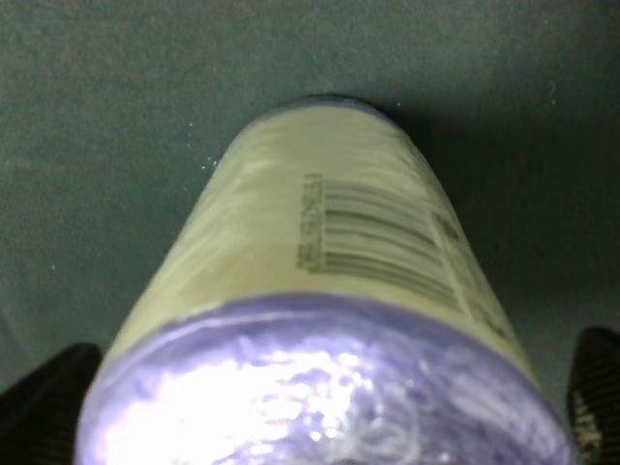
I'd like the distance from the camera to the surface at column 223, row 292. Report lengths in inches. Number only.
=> 2.8
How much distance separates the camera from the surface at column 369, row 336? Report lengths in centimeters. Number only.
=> 6.4
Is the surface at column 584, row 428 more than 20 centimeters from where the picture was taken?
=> No.
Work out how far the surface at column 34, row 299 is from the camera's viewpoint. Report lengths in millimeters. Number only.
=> 187
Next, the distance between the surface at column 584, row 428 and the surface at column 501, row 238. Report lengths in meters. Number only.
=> 0.071
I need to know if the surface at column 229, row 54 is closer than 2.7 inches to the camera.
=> No.
